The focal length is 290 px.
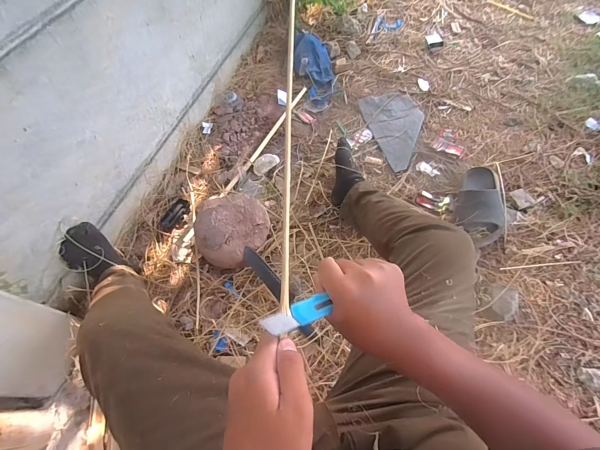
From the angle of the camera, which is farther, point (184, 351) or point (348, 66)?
point (348, 66)

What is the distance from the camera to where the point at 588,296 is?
67.4cm

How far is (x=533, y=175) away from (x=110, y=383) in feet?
3.643

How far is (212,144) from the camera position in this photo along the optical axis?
1.094m

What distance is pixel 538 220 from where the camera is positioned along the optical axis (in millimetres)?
782

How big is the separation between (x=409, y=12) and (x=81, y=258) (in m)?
1.671

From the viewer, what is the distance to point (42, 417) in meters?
0.676

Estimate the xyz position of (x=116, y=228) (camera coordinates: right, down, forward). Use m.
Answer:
(-0.545, 0.010, 0.877)

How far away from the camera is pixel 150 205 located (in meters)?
0.960

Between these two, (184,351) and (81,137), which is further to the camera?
(81,137)

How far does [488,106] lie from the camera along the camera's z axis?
1.039 metres

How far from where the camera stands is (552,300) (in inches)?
26.97

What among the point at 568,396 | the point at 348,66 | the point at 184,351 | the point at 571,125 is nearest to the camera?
the point at 184,351

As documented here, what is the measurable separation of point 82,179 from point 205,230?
32.5 centimetres

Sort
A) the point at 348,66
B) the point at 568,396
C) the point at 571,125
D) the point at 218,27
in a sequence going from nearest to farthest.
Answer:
1. the point at 568,396
2. the point at 571,125
3. the point at 218,27
4. the point at 348,66

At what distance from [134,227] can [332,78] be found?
94.6 cm

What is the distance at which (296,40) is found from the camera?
48.45 inches

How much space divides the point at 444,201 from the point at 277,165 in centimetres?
54.8

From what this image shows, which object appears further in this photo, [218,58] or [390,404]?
[218,58]

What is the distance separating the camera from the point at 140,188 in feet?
3.030

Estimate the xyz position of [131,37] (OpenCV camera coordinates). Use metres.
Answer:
(-0.440, -0.491, 0.770)

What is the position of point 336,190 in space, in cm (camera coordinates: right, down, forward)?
(11.5, -10.7, 92.6)

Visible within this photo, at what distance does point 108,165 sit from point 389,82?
41.12 inches
